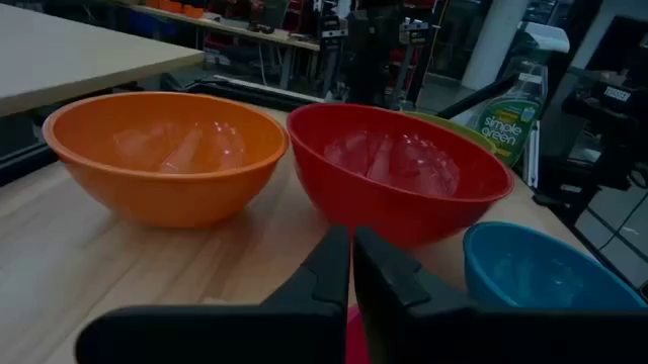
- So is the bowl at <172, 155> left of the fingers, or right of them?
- left
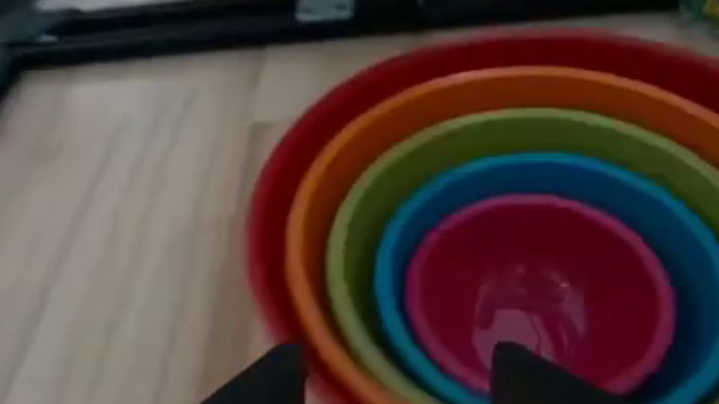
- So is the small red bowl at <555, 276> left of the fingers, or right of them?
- right
